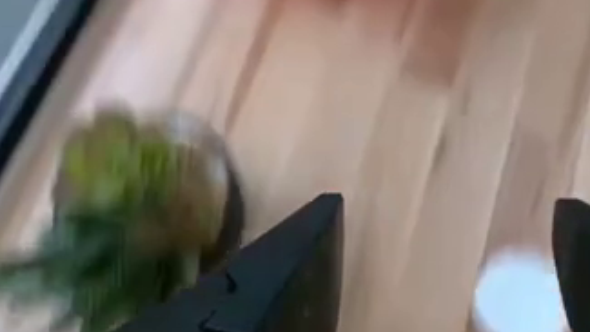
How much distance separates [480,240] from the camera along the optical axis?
0.34 m

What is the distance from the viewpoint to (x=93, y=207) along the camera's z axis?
30.9cm

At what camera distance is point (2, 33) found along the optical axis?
5.344ft

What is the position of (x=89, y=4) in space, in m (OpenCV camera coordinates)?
(-0.149, -0.121, 0.462)

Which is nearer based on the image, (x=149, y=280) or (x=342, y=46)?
(x=149, y=280)

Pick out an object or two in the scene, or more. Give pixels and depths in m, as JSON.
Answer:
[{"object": "white bottle cap", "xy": [518, 303], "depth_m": 0.263}]

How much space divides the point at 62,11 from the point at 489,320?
365 mm

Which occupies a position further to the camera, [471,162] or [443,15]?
[443,15]

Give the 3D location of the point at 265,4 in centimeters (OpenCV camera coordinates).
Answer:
(-2.0, -11.8, 43.3)

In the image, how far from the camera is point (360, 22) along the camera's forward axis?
411mm

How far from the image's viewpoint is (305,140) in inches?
15.32

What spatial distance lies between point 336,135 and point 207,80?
4.00 inches

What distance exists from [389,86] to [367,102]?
19 mm

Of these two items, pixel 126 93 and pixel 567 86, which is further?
pixel 126 93

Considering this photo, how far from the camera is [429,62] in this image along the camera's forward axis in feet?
1.27

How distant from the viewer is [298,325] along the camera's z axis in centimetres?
7.7

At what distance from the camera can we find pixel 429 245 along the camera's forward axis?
34.7 centimetres

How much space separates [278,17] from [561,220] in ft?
1.16
